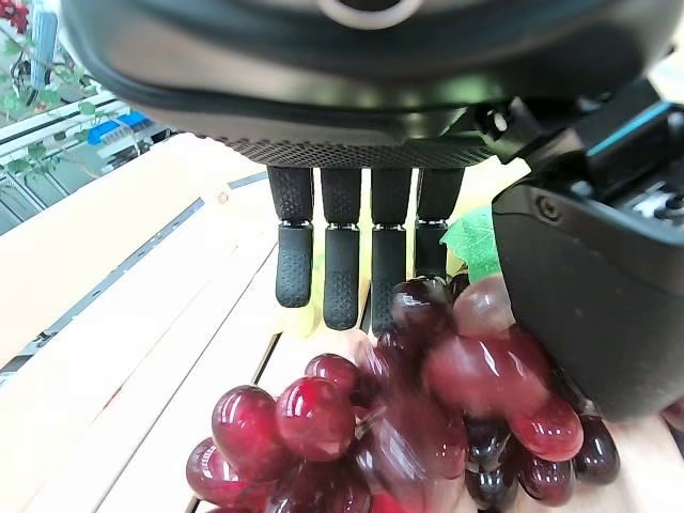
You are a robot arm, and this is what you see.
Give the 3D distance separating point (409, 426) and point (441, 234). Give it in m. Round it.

0.08 m

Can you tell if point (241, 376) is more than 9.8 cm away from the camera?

yes

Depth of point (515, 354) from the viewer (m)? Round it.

0.08 m

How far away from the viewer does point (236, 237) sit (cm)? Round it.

37 cm

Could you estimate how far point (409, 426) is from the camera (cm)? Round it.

8 cm

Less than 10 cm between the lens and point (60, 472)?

no

